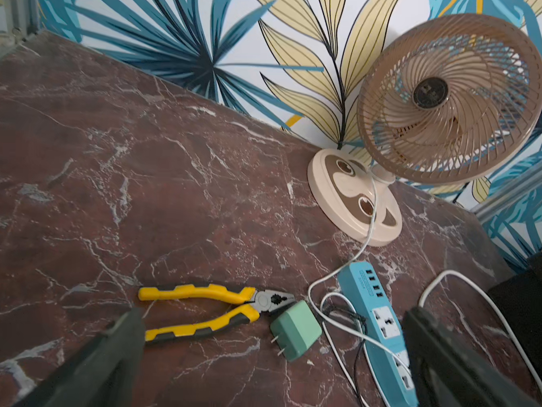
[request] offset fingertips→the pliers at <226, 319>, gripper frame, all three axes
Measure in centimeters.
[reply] left 4.7 / down 17.3 / forward 12.1
